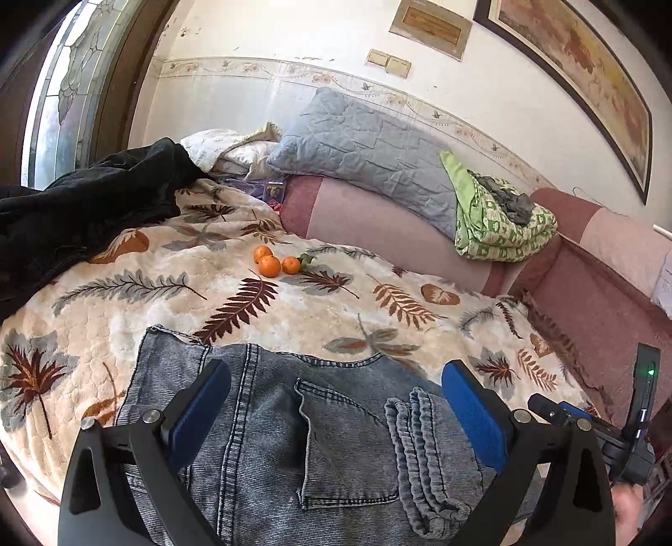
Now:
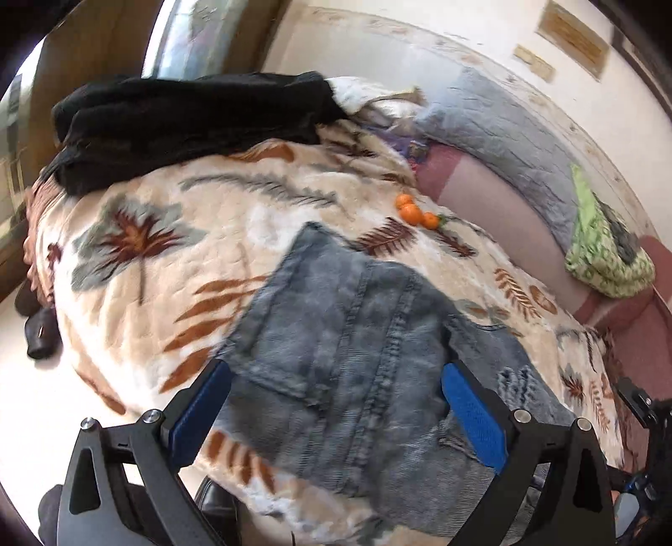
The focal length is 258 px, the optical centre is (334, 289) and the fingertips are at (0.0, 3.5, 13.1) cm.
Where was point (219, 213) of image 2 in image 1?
[86, 332]
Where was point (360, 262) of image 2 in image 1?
[194, 358]
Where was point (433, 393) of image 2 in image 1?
[279, 469]
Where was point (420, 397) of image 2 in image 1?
[264, 476]
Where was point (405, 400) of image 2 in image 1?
[251, 482]
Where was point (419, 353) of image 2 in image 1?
[264, 432]
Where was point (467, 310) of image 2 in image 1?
[340, 350]
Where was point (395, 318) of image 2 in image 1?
[237, 402]
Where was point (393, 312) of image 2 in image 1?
[235, 397]
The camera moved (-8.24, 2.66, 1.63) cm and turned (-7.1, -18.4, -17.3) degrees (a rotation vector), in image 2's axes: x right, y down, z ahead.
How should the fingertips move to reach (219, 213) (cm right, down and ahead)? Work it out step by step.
In image 1: (86, 332)
Lens distortion: noticeable, but triangulation still works here
Corrected for the turn = (86, 332) rotated by (7.1, 18.4, 17.3) degrees = (213, 245)
Parallax in y = 245 − 213 = 32 px
Pixels from centre = 245 − 289 = -44 px
Depth = (focal length × move down − pixels from centre × move ahead) / parallax = (258 × 2.66 − (-44) × 1.63) / 32 = (686.28 − (-71.72)) / 32 = 758 / 32 = 23.7 cm
Right of the camera ≈ -11.7 cm
Down from the camera ≈ -7.7 cm
Offset = (right, down, depth) − fingertips = (-11.7, -7.7, 23.7) − (0.0, 3.5, 13.1) = (-11.7, -11.2, 10.6) cm
Is that point where the fingertips would close? no
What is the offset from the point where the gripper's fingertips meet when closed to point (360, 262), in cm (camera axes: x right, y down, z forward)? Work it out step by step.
In image 1: (194, 358)
Lens distortion: too large to triangulate
Depth by eye ≈ 20.6 cm
Right of the camera = (x − centre x) × depth / focal length = (360 − 334) × 20.6 / 258 = 2.1 cm
Down from the camera = (y − centre y) × depth / focal length = (262 − 289) × 20.6 / 258 = -2.2 cm
Offset = (right, down, depth) − fingertips = (2.1, -2.2, 20.6) − (0.0, 3.5, 13.1) = (2.1, -5.7, 7.5) cm
Is that point where the fingertips would close? no
